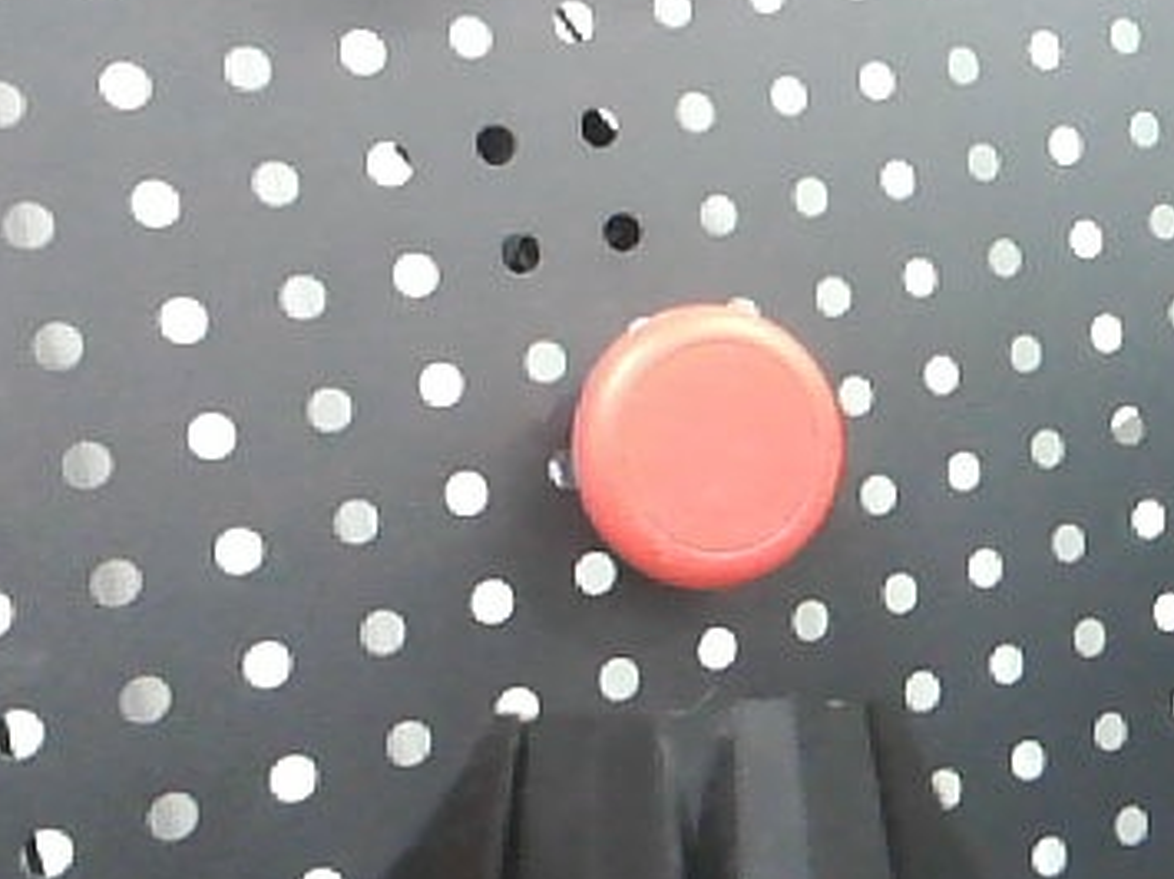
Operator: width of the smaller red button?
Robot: 3.9 centimeters.
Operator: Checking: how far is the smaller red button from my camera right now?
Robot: 22.1 centimeters.
